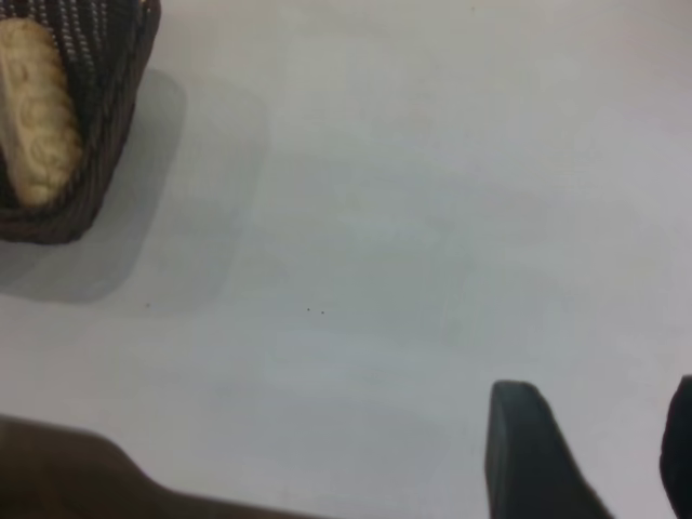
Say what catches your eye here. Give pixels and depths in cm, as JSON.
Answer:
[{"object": "basket", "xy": [102, 163], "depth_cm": 38.5}, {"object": "bread", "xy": [39, 114], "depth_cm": 41.0}]

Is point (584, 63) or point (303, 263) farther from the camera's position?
point (584, 63)

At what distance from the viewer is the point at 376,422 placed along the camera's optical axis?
16.55 inches

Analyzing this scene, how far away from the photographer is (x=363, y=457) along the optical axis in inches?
16.13

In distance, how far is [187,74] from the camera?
524 millimetres

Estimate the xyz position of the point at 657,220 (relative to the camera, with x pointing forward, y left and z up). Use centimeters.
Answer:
(50.3, -24.0, 3.4)

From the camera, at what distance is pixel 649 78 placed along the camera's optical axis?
22.13 inches

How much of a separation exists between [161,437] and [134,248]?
133 mm

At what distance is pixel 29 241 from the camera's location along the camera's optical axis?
42.2 centimetres

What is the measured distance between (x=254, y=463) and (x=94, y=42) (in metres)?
0.310

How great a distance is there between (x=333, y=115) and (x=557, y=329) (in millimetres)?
234

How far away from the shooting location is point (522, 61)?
56.0cm

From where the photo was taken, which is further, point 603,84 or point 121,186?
point 603,84

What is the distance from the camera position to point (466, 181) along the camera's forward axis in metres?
0.504

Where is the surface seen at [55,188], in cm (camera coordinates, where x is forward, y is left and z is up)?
(39.9, 17.1, 4.6)

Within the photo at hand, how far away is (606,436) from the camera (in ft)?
1.409

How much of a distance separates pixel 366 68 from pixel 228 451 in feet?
1.054

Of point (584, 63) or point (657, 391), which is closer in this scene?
point (657, 391)
